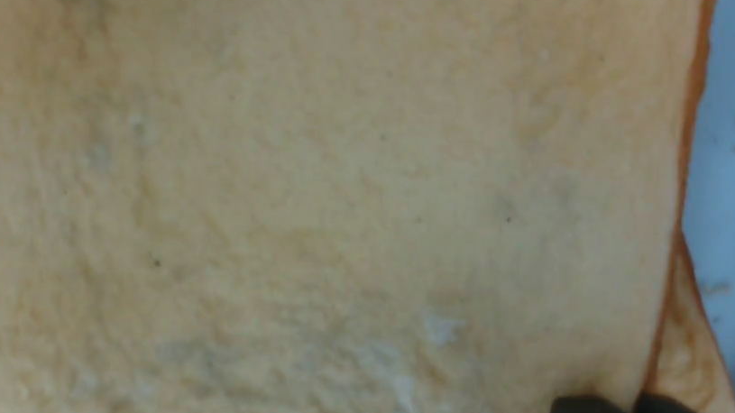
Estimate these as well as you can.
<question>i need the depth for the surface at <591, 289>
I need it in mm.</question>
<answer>~114 mm</answer>
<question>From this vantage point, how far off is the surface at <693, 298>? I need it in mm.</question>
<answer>~130 mm</answer>
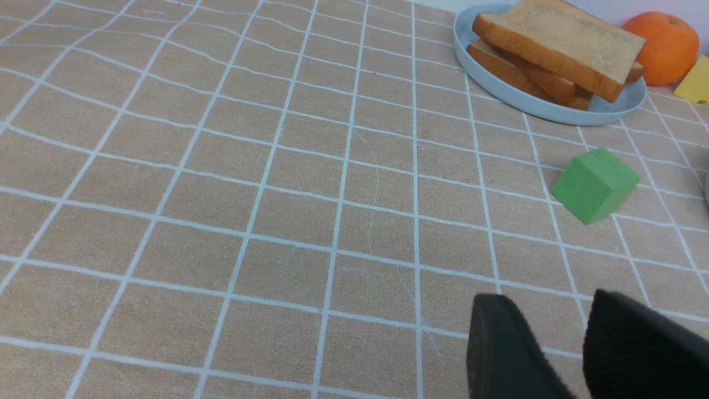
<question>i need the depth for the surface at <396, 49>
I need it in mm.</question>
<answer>~448 mm</answer>
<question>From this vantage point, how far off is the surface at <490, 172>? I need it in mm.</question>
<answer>~346 mm</answer>
